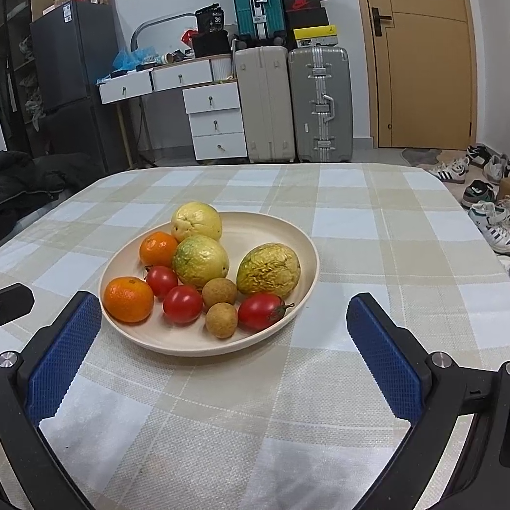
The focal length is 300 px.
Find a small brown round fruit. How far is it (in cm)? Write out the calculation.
Position in the image: (222, 317)
Edge pixels: (205, 320), (237, 320)
Apparent span = 237 − 205 = 32 px
Physical span ≈ 2.2 cm
Distance = focal length × physical span ÷ apparent span = 300 × 2.2 ÷ 32 = 20.6 cm
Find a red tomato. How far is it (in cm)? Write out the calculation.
Position in the image: (184, 304)
Edge pixels: (169, 291), (196, 318)
Apparent span = √((196 − 169)² + (318 − 291)²) = 38 px
Physical span ≈ 2.9 cm
Distance = focal length × physical span ÷ apparent span = 300 × 2.9 ÷ 38 = 22.9 cm
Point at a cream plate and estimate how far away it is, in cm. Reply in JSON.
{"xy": [246, 231], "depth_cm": 33.1}
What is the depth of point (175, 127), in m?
2.256
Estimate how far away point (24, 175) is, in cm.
76.1
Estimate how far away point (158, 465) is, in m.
0.123
